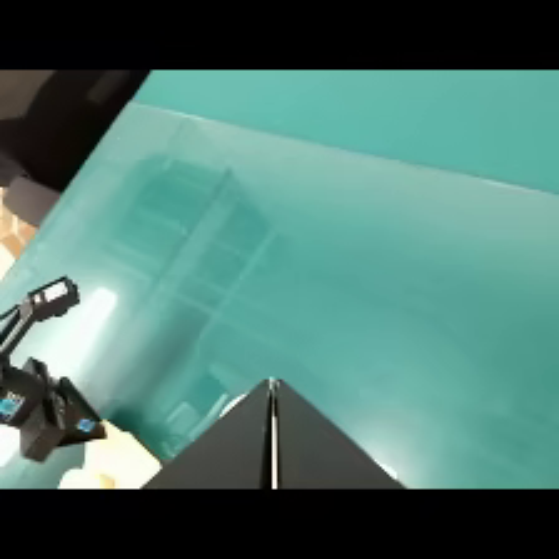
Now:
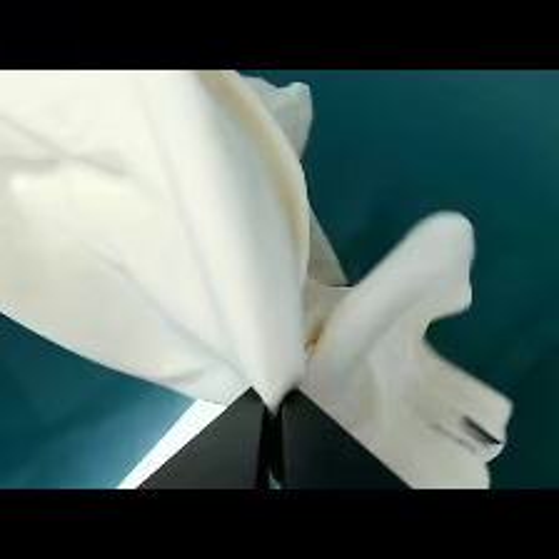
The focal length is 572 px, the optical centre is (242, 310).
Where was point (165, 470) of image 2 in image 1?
on the gripper
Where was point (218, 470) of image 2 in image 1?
on the gripper
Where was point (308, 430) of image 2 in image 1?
on the gripper
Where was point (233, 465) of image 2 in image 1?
on the gripper
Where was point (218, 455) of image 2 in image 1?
on the gripper
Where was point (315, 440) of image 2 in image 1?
on the gripper
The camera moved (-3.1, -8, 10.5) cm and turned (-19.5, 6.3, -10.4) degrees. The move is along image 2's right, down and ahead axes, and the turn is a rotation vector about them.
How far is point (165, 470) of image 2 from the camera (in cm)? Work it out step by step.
Match in image 1: it moves with the camera, so can't triangulate
Depth by eye ≈ 10.9 cm
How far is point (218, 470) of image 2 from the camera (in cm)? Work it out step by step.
Match in image 1: it moves with the camera, so can't triangulate
Depth by eye ≈ 10.9 cm
